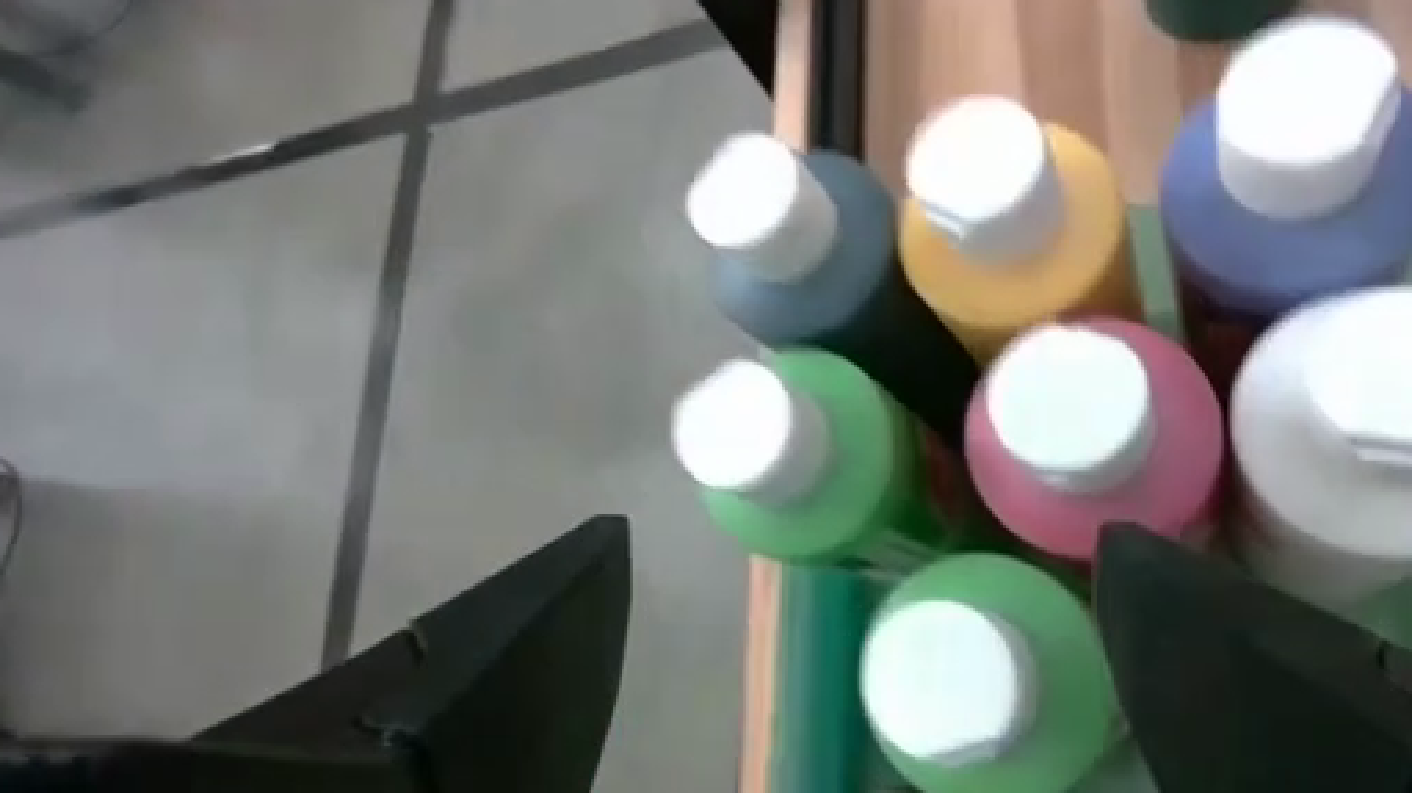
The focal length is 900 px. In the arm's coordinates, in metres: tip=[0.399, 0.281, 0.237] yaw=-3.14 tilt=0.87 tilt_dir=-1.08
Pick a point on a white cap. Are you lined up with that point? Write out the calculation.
White cap: at (1313, 84)
Going straight down, the gripper lands at: (987, 631)
Offset right in the picture ≈ 0.064 m
Offset up in the picture ≈ 0.082 m
Picture right, in the arm's axes = (cos(yaw), sin(yaw)) = (cos(-3.14), sin(-3.14)) = (-1.000, -0.002)
Picture up, in the arm's axes = (-sin(yaw), cos(yaw)) = (0.002, -1.000)
Move = offset right · picture right + offset up · picture up = 0.064 · (-1.000, -0.002) + 0.082 · (0.002, -1.000) = (-0.064, -0.082) m
Goal = tip + move = (0.399, 0.281) + (-0.064, -0.082) = (0.335, 0.199) m
Distance to move = √((-0.064)² + (-0.082)²) = 0.104 m
Lined up (within 0.02 m)? 0.104 ≥ 0.02, so no
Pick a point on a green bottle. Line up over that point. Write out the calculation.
Green bottle: at (833, 484)
Going straight down, the gripper lands at: (987, 631)
Offset right in the picture ≈ -0.037 m
Offset up in the picture ≈ 0.037 m
Picture right, in the arm's axes = (cos(yaw), sin(yaw)) = (cos(-3.14), sin(-3.14)) = (-1.000, -0.002)
Picture up, in the arm's axes = (-sin(yaw), cos(yaw)) = (0.002, -1.000)
Move = offset right · picture right + offset up · picture up = -0.037 · (-1.000, -0.002) + 0.037 · (0.002, -1.000) = (0.037, -0.037) m
Goal = tip + move = (0.399, 0.281) + (0.037, -0.037) = (0.436, 0.244) m
Distance to move = √(0.037² + (-0.037)²) = 0.052 m
Lined up already (within 0.02 m)? 0.052 ≥ 0.02, so no
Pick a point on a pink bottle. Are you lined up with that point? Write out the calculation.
Pink bottle: at (1092, 415)
Going straight down, the gripper lands at: (987, 631)
Offset right in the picture ≈ 0.021 m
Offset up in the picture ≈ 0.034 m
Picture right, in the arm's axes = (cos(yaw), sin(yaw)) = (cos(-3.14), sin(-3.14)) = (-1.000, -0.002)
Picture up, in the arm's axes = (-sin(yaw), cos(yaw)) = (0.002, -1.000)
Move = offset right · picture right + offset up · picture up = 0.021 · (-1.000, -0.002) + 0.034 · (0.002, -1.000) = (-0.021, -0.034) m
Goal = tip + move = (0.399, 0.281) + (-0.021, -0.034) = (0.378, 0.247) m
Distance to move = √((-0.021)² + (-0.034)²) = 0.040 m
Lined up (within 0.02 m)? 0.040 ≥ 0.02, so no
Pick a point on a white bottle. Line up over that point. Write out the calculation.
White bottle: at (1394, 399)
Going straight down, the gripper lands at: (987, 631)
Offset right in the picture ≈ 0.063 m
Offset up in the picture ≈ 0.029 m
Picture right, in the arm's axes = (cos(yaw), sin(yaw)) = (cos(-3.14), sin(-3.14)) = (-1.000, -0.002)
Picture up, in the arm's axes = (-sin(yaw), cos(yaw)) = (0.002, -1.000)
Move = offset right · picture right + offset up · picture up = 0.063 · (-1.000, -0.002) + 0.029 · (0.002, -1.000) = (-0.063, -0.029) m
Goal = tip + move = (0.399, 0.281) + (-0.063, -0.029) = (0.336, 0.252) m
Distance to move = √((-0.063)² + (-0.029)²) = 0.069 m
Lined up already (within 0.02 m)? 0.069 ≥ 0.02, so no
